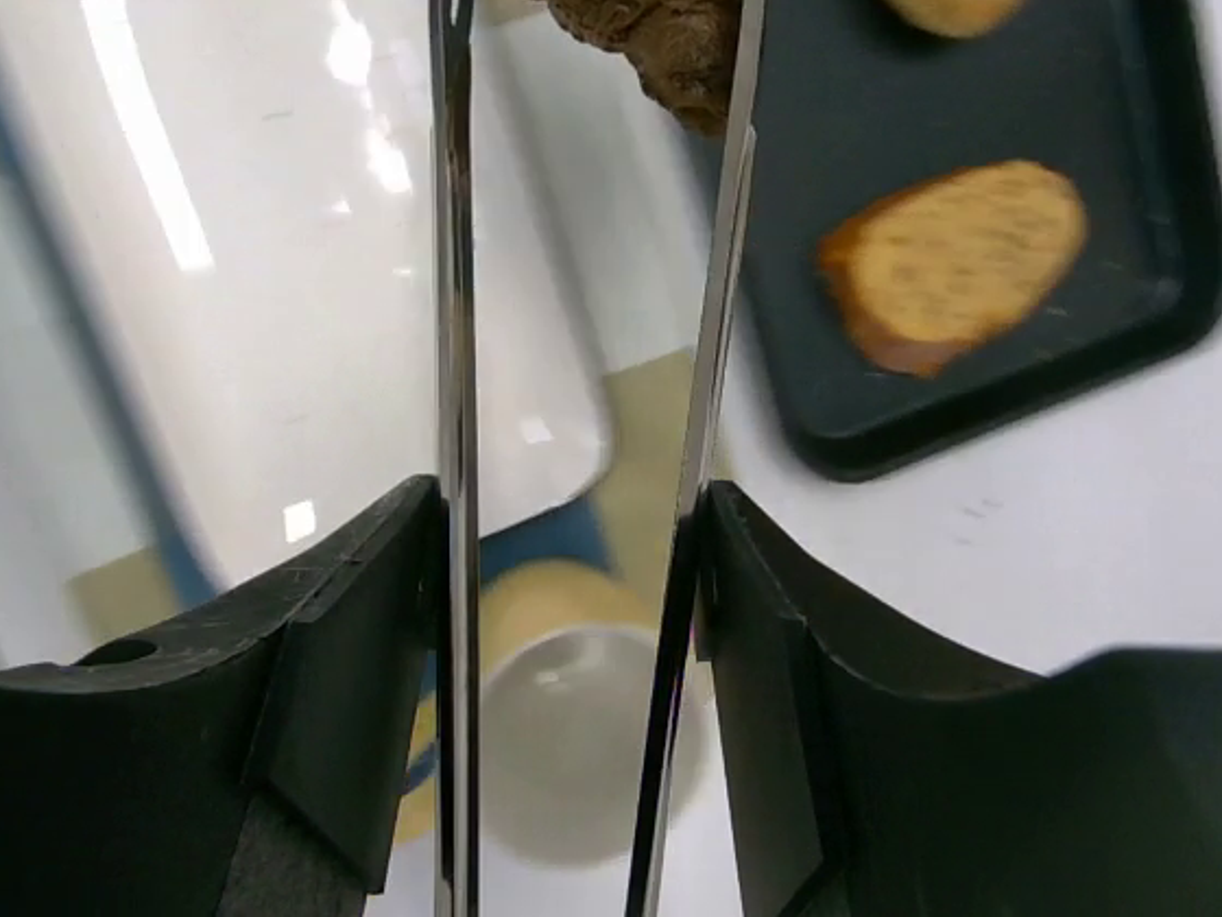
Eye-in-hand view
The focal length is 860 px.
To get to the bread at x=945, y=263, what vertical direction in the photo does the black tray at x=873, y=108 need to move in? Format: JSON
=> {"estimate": "down"}
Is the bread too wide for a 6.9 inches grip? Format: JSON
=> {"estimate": false}
